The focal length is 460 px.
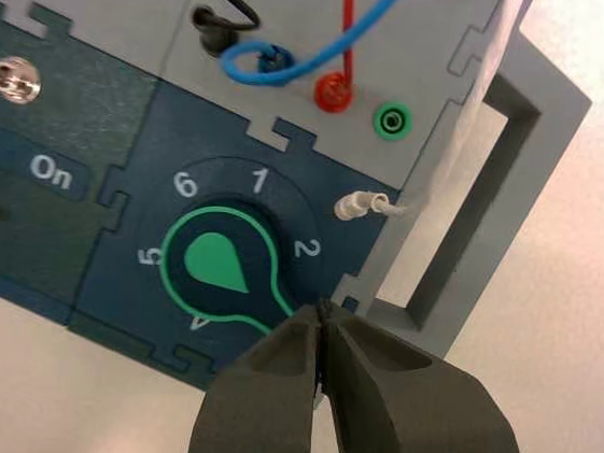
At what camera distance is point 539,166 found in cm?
17.1

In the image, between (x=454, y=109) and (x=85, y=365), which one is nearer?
(x=454, y=109)

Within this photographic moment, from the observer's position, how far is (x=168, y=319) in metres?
0.184

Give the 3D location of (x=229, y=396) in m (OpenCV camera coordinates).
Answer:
(-0.012, 0.029, 0.077)

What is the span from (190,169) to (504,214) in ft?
0.394

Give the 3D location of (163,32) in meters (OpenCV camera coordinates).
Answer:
(-0.050, -0.070, 0.166)

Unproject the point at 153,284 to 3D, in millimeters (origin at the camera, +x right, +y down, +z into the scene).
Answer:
(-60, 23, 182)

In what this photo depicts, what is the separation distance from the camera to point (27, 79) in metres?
0.168

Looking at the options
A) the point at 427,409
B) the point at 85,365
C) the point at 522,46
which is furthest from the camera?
the point at 85,365

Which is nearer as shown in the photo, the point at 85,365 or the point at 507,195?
the point at 507,195

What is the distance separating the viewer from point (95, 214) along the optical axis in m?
0.178

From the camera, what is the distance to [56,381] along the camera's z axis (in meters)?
0.286

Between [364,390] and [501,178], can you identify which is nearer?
[364,390]

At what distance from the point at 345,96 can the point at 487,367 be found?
0.652ft

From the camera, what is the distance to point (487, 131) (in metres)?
0.250

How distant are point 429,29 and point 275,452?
0.488ft

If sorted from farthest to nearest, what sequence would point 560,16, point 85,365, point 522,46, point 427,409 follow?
point 85,365 → point 560,16 → point 522,46 → point 427,409

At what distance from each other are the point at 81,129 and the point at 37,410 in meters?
0.216

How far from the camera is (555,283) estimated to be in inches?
10.51

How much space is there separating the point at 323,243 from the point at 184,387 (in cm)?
16.5

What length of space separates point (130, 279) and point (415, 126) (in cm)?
12.5

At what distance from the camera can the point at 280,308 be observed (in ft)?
0.529

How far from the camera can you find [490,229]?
0.175 m
